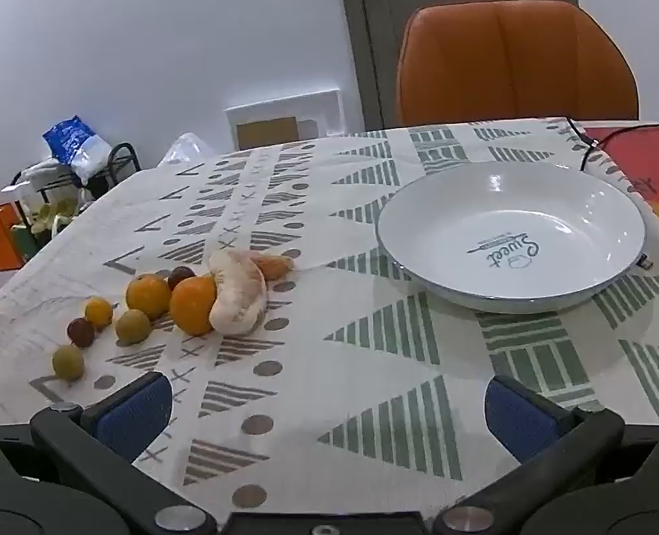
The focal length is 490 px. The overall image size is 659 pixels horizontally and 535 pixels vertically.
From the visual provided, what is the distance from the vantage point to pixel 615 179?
415mm

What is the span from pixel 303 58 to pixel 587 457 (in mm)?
1867

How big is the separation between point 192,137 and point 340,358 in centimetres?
170.5

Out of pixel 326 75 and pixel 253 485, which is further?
pixel 326 75

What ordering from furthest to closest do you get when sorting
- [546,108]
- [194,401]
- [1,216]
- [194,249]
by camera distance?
[1,216] → [546,108] → [194,249] → [194,401]

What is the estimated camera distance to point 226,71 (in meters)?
1.792

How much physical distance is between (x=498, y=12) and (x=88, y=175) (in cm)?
167.9

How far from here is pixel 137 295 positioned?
14.73 inches

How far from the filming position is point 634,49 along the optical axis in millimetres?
1170

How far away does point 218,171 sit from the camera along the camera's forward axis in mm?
655

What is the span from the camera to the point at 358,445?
24.9 centimetres

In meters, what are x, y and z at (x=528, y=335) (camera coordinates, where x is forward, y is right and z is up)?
(0.294, 0.127, -0.044)

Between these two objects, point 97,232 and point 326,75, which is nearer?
point 97,232

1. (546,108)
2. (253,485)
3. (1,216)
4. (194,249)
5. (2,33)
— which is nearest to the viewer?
(253,485)

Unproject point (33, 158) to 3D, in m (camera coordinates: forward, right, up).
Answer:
(2.059, -1.458, 0.534)

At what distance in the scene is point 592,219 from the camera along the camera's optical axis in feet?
1.170

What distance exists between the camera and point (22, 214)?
2.038m

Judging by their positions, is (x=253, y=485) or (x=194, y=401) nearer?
(x=253, y=485)

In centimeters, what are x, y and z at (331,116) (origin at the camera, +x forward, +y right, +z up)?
(183.1, 0.7, 58.0)

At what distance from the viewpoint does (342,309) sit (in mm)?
352

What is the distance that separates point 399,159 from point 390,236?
0.227 meters

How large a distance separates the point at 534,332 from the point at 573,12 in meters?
0.809

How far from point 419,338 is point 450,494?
0.384 ft
